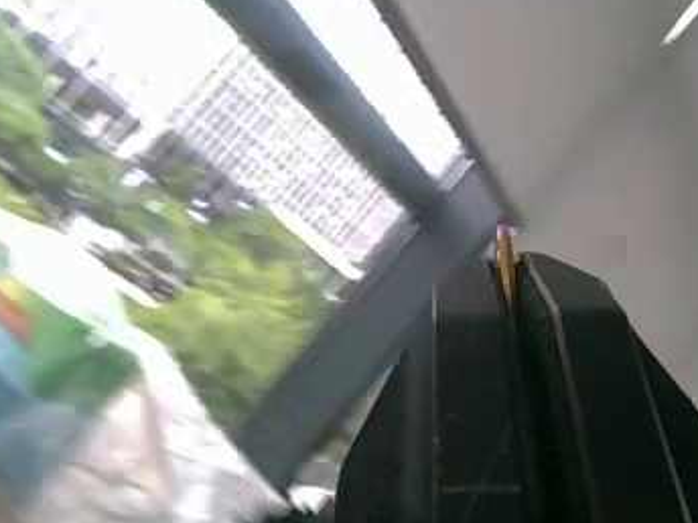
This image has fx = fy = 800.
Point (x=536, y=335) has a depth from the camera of 7.3 centimetres.
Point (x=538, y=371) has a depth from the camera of 7.0 centimetres.
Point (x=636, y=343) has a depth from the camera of 7.0 centimetres.
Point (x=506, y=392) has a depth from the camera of 6.8 centimetres.
